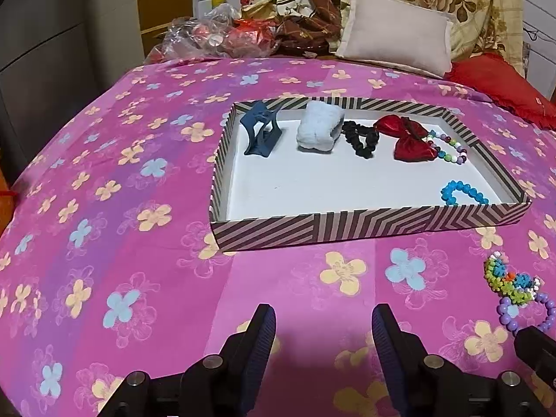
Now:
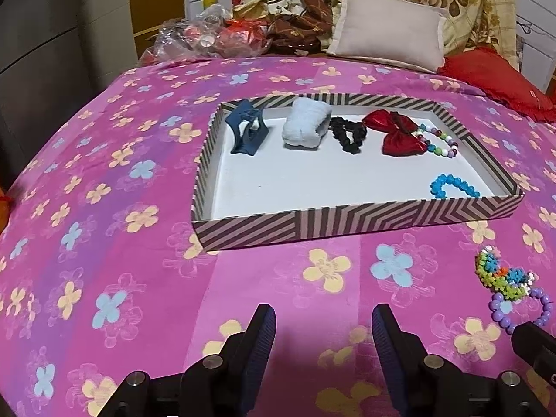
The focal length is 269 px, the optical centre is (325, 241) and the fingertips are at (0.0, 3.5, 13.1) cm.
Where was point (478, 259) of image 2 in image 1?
[486, 264]
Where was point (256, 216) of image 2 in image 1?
[275, 218]
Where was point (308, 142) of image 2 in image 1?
[322, 145]
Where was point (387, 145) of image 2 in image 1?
[399, 150]
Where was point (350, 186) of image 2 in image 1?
[363, 191]
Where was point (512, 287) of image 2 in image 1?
[519, 291]
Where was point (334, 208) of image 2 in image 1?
[352, 212]
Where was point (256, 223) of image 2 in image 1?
[275, 225]
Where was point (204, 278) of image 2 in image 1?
[220, 278]
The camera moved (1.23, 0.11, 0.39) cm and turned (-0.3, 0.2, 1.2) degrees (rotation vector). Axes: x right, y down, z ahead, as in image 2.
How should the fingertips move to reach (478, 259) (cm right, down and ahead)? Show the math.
Match in image 1: (486, 264)
Lens distortion: too large to triangulate
Estimated depth ≈ 21.5 cm
Right of the camera ≈ 13.9 cm
Down from the camera ≈ 1.6 cm
From the fingertips = (right, down, depth) - fingertips = (13.9, 1.6, 21.5) - (0.0, 3.5, 13.1) = (13.9, -1.9, 8.4) cm
Would closing now pinch that exact spot? no
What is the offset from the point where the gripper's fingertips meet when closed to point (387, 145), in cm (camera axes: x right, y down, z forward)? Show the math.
Match in image 1: (399, 150)
Lens distortion: small
Without the rotation = (399, 150) rotated by (0.3, -0.2, -1.2) degrees = (396, 147)
Parallax in x = 396 - 387 = 9 px, too small to triangulate
Estimated depth ≈ 29.7 cm
Right of the camera ≈ 7.4 cm
Down from the camera ≈ -11.3 cm
From the fingertips = (right, down, depth) - fingertips = (7.4, -11.3, 29.7) - (0.0, 3.5, 13.1) = (7.4, -14.8, 16.6) cm
Would closing now pinch that exact spot? no
